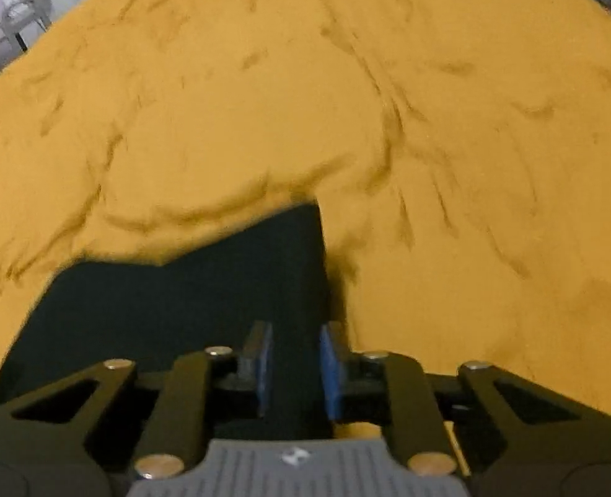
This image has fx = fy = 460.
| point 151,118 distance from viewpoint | 22.3in |
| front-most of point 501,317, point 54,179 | Point 501,317 |
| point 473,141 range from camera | 12.9in |
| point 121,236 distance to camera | 15.6in |
